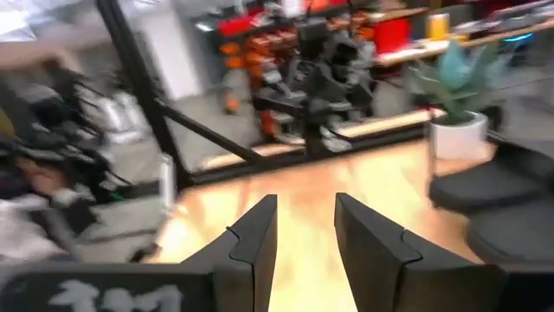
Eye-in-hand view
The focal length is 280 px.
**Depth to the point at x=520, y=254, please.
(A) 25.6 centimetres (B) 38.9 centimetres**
A

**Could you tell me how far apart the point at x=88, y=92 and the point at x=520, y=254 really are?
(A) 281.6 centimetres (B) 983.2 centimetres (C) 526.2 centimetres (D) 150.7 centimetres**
C

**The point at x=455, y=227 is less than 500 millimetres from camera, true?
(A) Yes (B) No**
A

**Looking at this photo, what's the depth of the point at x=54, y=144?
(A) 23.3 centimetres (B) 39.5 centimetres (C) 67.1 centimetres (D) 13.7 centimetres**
C

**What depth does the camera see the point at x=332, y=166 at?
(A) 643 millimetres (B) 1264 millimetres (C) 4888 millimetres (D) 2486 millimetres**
A

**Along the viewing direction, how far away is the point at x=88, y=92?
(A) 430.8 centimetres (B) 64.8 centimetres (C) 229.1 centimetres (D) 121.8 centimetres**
A

